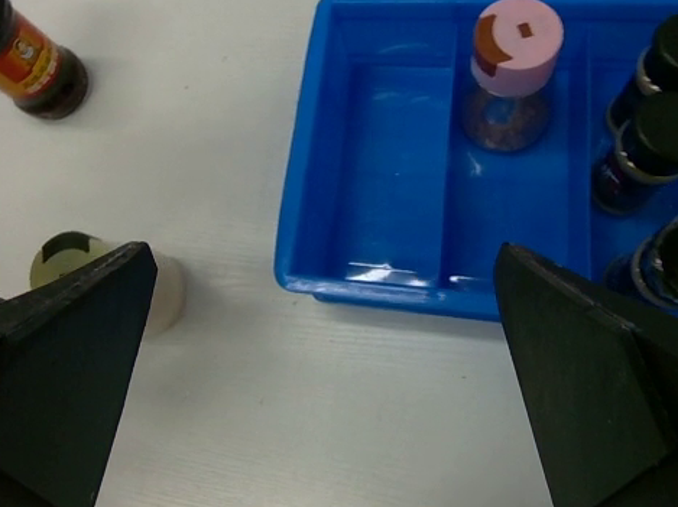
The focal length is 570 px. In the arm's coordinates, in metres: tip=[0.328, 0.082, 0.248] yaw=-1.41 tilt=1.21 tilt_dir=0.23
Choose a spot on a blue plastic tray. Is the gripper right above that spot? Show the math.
Blue plastic tray: pixel (401, 213)
Going straight down, the gripper lands at: (397, 331)
Offset right in the picture ≈ 0.007 m
Offset up in the picture ≈ 0.080 m
Picture right, in the arm's axes = (cos(yaw), sin(yaw)) = (cos(-1.41), sin(-1.41)) = (0.160, -0.987)
Picture up, in the arm's axes = (-sin(yaw), cos(yaw)) = (0.987, 0.160)
Move = offset right × picture right + offset up × picture up = 0.007 × (0.160, -0.987) + 0.080 × (0.987, 0.160) = (0.080, 0.006) m
Goal = tip + move = (0.328, 0.082) + (0.080, 0.006) = (0.408, 0.088) m
Length of the move = √(0.080² + 0.006²) = 0.080 m
Lined up (within 0.02 m)? 0.080 ≥ 0.02, so no
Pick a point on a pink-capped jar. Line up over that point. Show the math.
Pink-capped jar: pixel (519, 31)
Going straight down, the gripper lands at: (397, 331)
Offset right in the picture ≈ 0.083 m
Offset up in the picture ≈ 0.148 m
Picture right, in the arm's axes = (cos(yaw), sin(yaw)) = (cos(-1.41), sin(-1.41)) = (0.160, -0.987)
Picture up, in the arm's axes = (-sin(yaw), cos(yaw)) = (0.987, 0.160)
Move = offset right × picture right + offset up × picture up = 0.083 × (0.160, -0.987) + 0.148 × (0.987, 0.160) = (0.159, -0.058) m
Goal = tip + move = (0.328, 0.082) + (0.159, -0.058) = (0.487, 0.024) m
Length of the move = √(0.159² + (-0.058)²) = 0.169 m
Lined up already (within 0.02 m)? 0.169 ≥ 0.02, so no
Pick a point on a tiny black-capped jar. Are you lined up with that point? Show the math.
Tiny black-capped jar: pixel (670, 136)
Going straight down, the gripper lands at: (397, 331)
Offset right in the picture ≈ 0.146 m
Offset up in the picture ≈ 0.081 m
Picture right, in the arm's axes = (cos(yaw), sin(yaw)) = (cos(-1.41), sin(-1.41)) = (0.160, -0.987)
Picture up, in the arm's axes = (-sin(yaw), cos(yaw)) = (0.987, 0.160)
Move = offset right × picture right + offset up × picture up = 0.146 × (0.160, -0.987) + 0.081 × (0.987, 0.160) = (0.103, -0.131) m
Goal = tip + move = (0.328, 0.082) + (0.103, -0.131) = (0.431, -0.049) m
Length of the move = √(0.103² + (-0.131)²) = 0.167 m
Lined up (within 0.02 m)? 0.167 ≥ 0.02, so no
